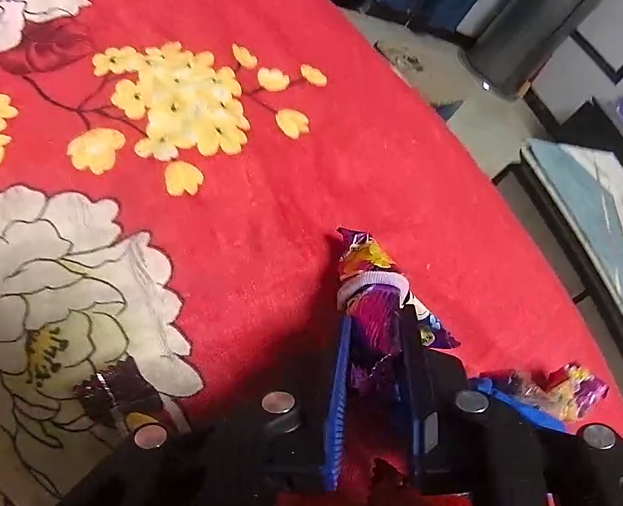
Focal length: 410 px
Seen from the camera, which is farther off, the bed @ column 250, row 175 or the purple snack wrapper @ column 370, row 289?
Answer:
It's the bed.
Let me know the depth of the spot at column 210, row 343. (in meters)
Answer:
0.129 m from the camera.
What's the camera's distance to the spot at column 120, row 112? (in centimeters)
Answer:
It's 15.6 cm away.
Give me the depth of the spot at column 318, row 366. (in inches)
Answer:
Roughly 3.7 in from the viewpoint.
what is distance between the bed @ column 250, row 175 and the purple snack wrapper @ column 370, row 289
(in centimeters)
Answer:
The distance is about 7.2 cm.
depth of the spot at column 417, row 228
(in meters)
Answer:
Its depth is about 0.198 m.
